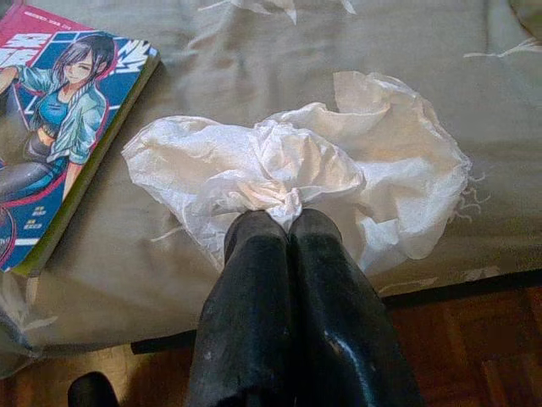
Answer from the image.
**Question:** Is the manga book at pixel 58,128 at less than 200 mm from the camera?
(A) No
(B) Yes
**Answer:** A

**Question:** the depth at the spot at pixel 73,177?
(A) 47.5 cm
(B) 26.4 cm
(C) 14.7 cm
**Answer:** B

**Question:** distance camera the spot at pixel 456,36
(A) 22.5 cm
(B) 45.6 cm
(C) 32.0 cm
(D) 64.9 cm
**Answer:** C

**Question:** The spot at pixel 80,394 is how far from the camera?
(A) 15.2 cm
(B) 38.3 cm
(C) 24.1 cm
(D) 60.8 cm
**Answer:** D

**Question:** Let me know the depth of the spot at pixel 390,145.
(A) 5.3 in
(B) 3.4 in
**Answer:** A

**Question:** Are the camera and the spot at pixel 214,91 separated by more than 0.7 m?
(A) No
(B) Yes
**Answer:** A

